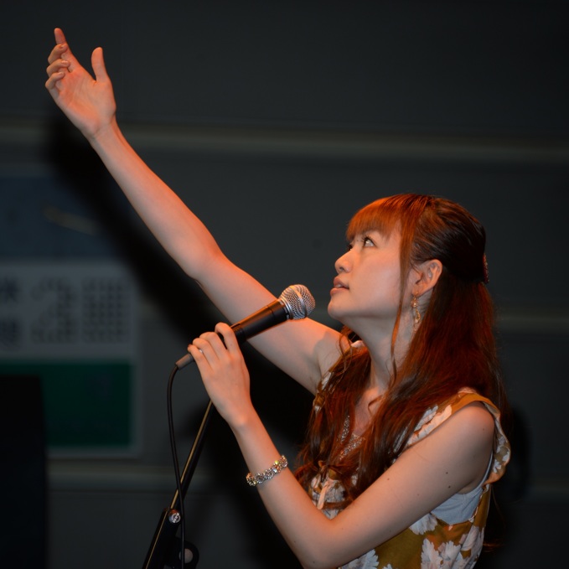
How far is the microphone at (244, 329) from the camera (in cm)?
1025.0
